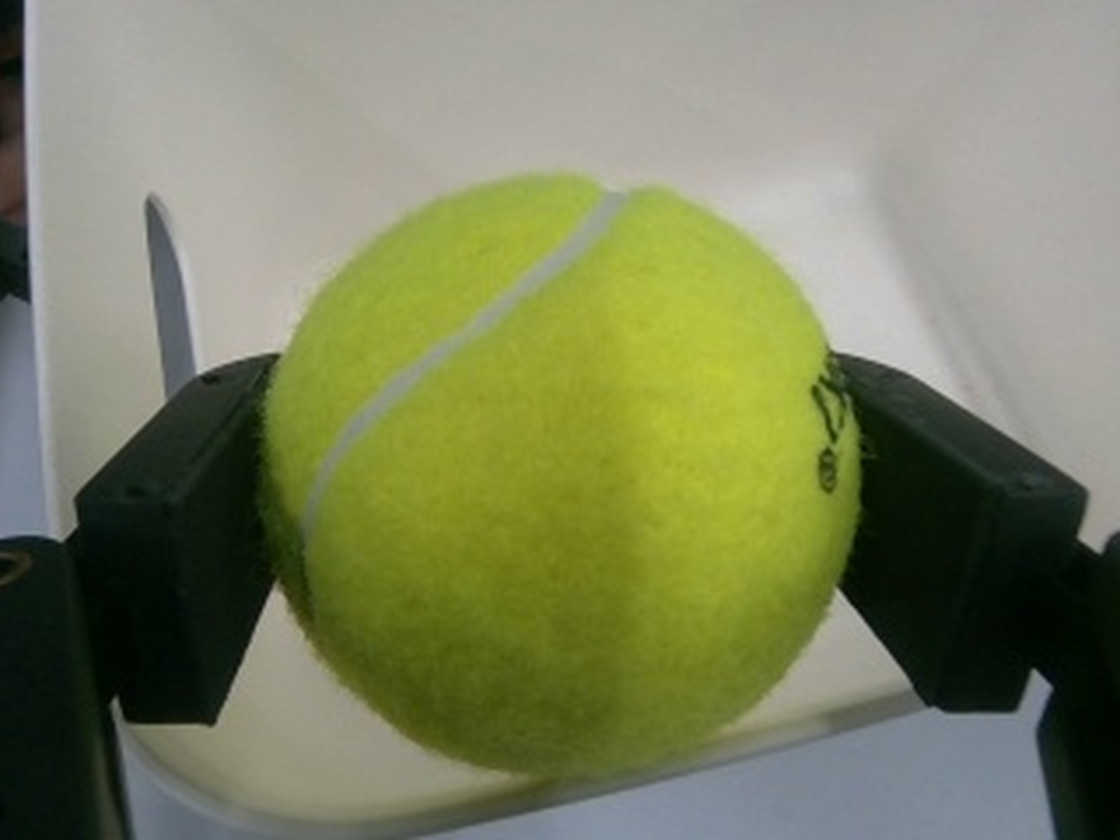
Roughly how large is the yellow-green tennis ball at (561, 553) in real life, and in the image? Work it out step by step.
Actual size ≈ 6.3 cm
Edges: (561, 176), (561, 775)
Apparent size = 775 − 176 = 599 px
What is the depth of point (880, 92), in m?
0.260
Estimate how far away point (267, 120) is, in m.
0.202
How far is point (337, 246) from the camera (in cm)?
24.7
